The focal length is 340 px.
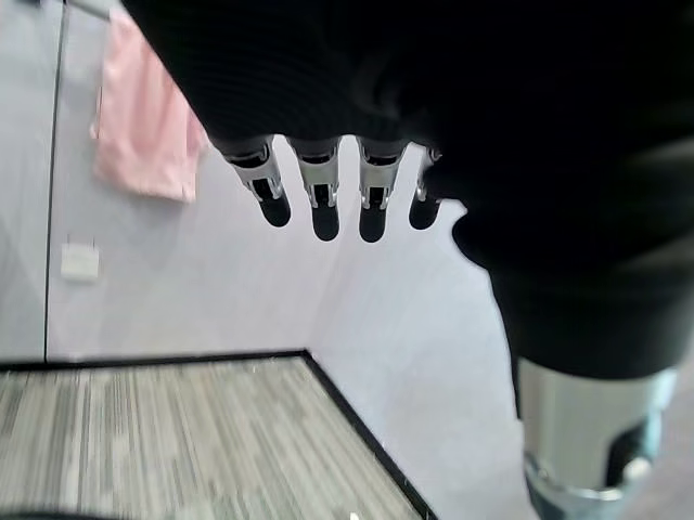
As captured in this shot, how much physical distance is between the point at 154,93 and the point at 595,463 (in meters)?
0.91

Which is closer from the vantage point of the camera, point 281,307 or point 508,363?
point 508,363

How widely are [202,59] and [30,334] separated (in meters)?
1.05

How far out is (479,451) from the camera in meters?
0.72

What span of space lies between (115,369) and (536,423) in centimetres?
98.7

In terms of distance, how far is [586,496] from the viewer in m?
0.08

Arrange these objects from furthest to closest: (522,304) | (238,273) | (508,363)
(238,273) > (508,363) > (522,304)

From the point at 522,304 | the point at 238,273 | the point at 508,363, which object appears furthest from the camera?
the point at 238,273

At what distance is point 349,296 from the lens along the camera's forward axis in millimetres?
1093

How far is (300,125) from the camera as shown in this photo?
0.257 feet

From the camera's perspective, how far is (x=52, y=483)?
1.924 ft

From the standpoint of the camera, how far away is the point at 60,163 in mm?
694

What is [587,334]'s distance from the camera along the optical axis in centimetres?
6.1

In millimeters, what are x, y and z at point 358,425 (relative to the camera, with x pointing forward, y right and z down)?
(948, 9, 403)

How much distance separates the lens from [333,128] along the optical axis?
0.263 feet

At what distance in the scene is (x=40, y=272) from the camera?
0.76 m

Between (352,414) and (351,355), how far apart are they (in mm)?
167

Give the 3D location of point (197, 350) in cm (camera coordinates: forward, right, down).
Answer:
(102.6, -47.5, 21.0)

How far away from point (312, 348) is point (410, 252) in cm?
51.4

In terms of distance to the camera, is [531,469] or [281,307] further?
[281,307]

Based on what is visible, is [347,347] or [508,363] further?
[347,347]

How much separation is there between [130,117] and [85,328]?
0.52 m

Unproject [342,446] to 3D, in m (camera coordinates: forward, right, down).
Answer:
(0.861, -0.033, 0.421)
